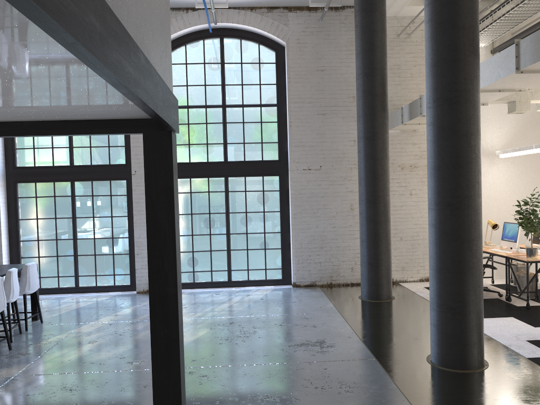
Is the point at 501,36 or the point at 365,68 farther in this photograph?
the point at 501,36

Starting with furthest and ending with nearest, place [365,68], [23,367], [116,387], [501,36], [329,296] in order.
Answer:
[501,36], [329,296], [365,68], [23,367], [116,387]

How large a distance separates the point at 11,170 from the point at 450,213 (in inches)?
321

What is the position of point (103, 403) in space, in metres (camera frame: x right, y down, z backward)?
(-1.49, 1.74, -4.19)

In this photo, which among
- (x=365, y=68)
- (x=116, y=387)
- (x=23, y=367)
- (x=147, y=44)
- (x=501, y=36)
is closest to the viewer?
(x=147, y=44)

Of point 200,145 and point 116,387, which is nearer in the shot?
point 116,387

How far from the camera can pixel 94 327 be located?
671cm

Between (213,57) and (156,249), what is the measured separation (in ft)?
24.4

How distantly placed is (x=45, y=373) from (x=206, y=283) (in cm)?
450

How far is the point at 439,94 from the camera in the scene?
15.4 ft

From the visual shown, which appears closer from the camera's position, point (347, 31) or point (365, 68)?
point (365, 68)

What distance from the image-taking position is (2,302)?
18.4 feet

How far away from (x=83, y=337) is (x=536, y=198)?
6751 millimetres

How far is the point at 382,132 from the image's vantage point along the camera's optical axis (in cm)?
771

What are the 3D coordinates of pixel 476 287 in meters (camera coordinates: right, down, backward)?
(2.07, 0.78, -4.69)

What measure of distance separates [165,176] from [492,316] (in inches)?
227

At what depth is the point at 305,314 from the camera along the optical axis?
707cm

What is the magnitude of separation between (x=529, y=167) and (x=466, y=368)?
6102 mm

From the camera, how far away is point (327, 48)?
9.03 meters

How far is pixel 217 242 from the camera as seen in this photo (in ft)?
30.7

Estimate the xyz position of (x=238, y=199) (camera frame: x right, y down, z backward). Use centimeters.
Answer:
(-64, -20, -936)

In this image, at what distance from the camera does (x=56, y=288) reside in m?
9.19

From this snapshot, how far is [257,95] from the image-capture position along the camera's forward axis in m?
9.31
